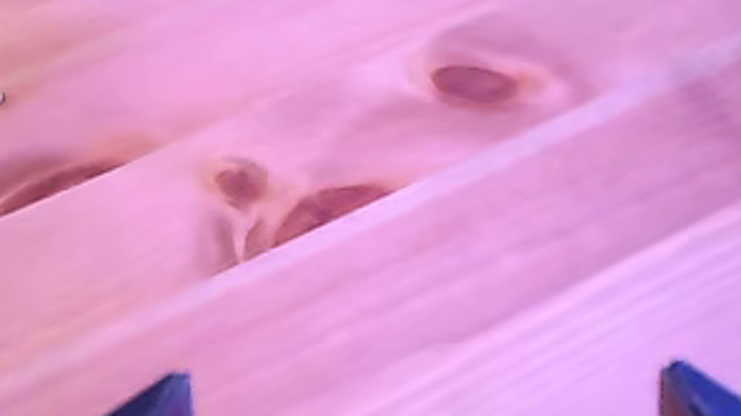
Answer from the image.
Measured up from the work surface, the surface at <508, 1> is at 0 mm.
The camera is 205 mm above the work surface.
